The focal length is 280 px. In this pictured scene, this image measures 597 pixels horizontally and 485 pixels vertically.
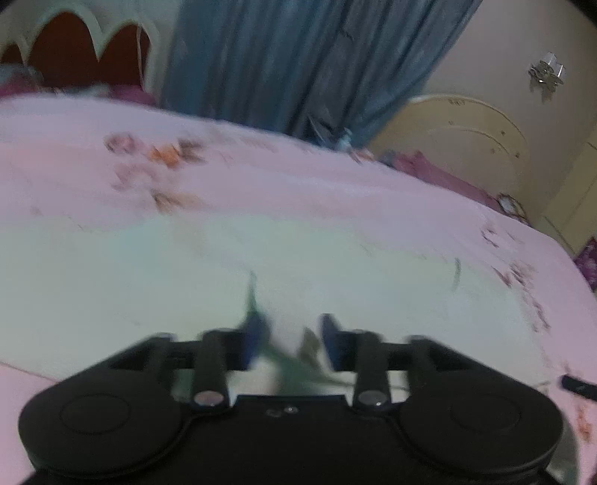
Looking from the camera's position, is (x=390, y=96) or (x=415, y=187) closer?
(x=415, y=187)

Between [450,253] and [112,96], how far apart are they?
151.1 cm

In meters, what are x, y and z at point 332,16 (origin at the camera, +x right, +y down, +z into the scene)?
(0.189, -1.118, 0.939)

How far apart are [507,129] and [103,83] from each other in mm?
2530

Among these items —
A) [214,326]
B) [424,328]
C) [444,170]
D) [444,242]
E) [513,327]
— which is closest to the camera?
[214,326]

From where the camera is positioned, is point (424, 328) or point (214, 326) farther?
point (424, 328)

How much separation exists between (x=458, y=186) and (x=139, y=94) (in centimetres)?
193.4

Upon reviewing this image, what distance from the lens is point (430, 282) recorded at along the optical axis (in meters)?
0.264

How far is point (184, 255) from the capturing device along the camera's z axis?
0.190 m

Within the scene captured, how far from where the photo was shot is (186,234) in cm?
20.6

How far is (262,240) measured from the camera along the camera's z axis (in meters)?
0.228

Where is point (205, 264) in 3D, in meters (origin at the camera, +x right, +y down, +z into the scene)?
(-0.062, 0.008, 0.191)

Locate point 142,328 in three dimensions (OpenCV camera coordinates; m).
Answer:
(-0.088, 0.044, 0.142)

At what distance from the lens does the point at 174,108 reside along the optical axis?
121.6cm

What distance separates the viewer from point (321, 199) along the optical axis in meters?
0.307

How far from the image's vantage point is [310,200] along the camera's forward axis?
0.976ft

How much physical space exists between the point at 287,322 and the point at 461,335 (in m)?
0.174

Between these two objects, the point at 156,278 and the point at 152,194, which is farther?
the point at 152,194

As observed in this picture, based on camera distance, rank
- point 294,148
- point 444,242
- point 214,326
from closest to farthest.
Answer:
point 214,326, point 444,242, point 294,148

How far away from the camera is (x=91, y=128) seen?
25.4 cm

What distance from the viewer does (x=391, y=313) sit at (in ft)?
0.704

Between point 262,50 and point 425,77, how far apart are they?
871 millimetres

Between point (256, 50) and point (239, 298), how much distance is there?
4.410ft
